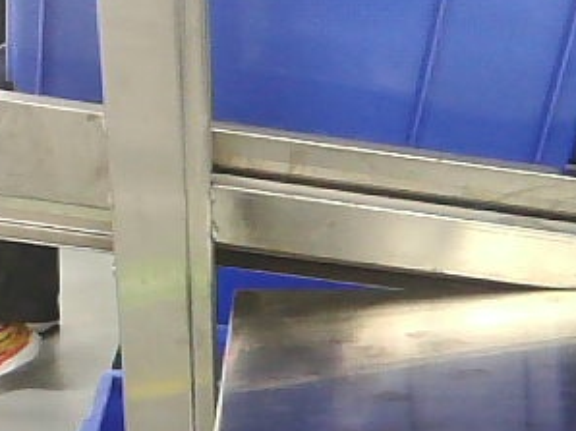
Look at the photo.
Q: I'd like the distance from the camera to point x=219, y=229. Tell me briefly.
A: About 24.6 inches.
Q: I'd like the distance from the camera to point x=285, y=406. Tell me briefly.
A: About 19.2 inches.
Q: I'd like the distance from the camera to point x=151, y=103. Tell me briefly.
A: About 23.2 inches.
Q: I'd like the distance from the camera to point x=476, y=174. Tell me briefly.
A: About 26.0 inches.
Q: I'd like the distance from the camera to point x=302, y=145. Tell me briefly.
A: About 25.8 inches.
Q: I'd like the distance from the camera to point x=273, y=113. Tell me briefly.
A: About 29.2 inches.
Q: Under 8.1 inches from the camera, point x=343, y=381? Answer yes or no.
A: no
